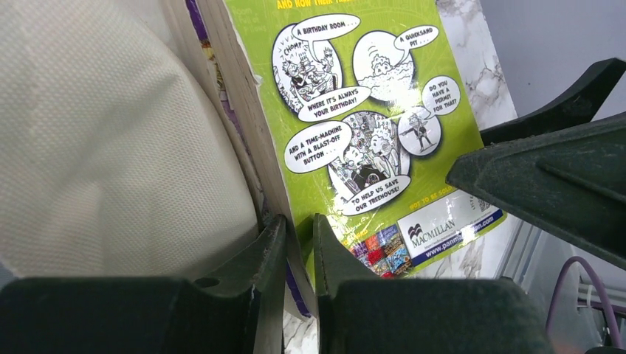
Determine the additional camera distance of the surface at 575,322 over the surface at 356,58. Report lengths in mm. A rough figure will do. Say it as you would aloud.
four hundred eleven millimetres
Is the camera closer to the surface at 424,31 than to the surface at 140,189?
no
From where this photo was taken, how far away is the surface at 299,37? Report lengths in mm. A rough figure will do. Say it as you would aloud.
one hundred thirty-five millimetres
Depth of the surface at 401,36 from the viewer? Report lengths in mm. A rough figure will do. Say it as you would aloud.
one hundred sixty-five millimetres
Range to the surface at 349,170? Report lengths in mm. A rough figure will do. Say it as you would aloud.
one hundred fifty-two millimetres
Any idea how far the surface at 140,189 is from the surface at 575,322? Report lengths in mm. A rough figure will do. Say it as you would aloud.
seven hundred forty-two millimetres
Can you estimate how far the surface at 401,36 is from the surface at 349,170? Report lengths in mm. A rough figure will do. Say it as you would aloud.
seventy-seven millimetres
